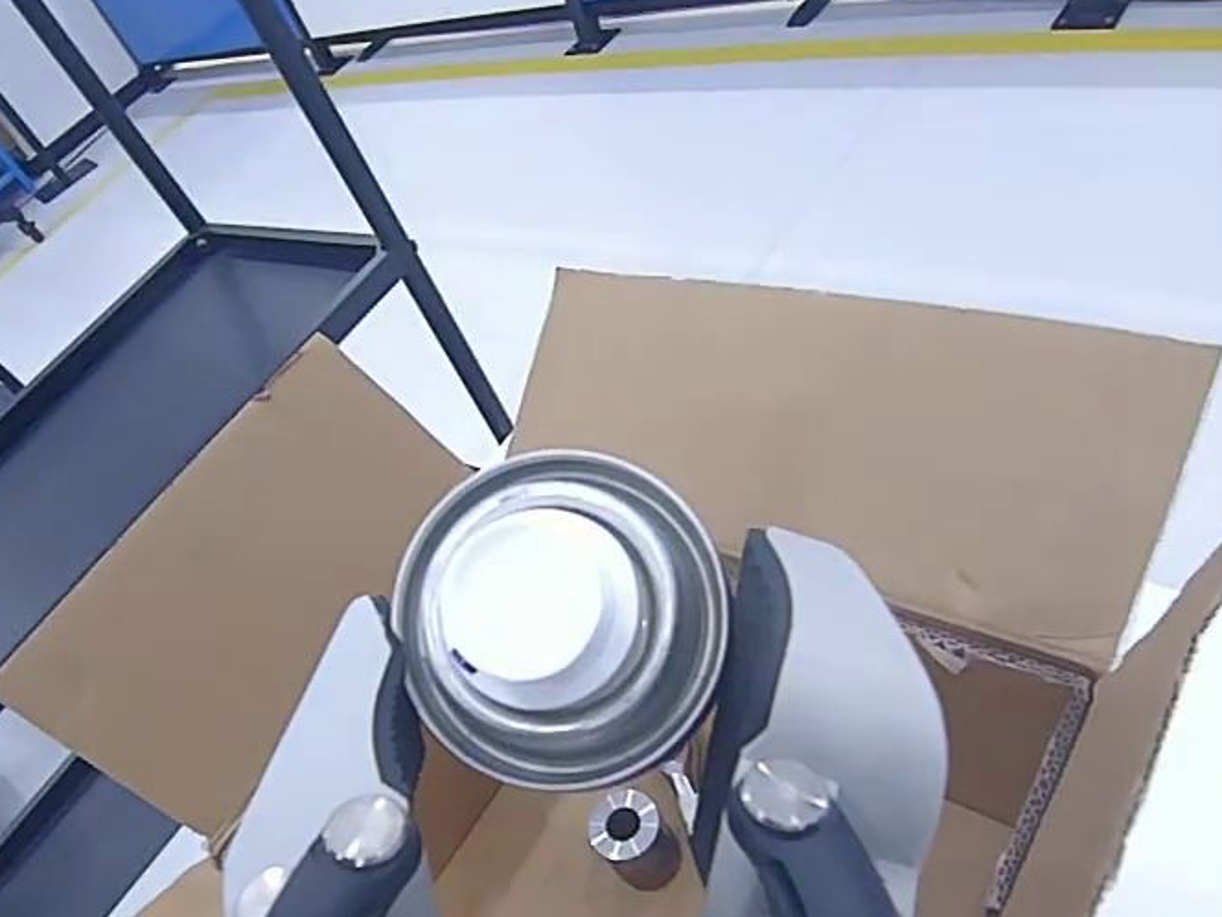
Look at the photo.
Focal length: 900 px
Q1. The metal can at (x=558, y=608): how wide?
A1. Approximately 4.0 cm

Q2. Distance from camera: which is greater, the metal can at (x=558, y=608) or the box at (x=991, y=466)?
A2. The box

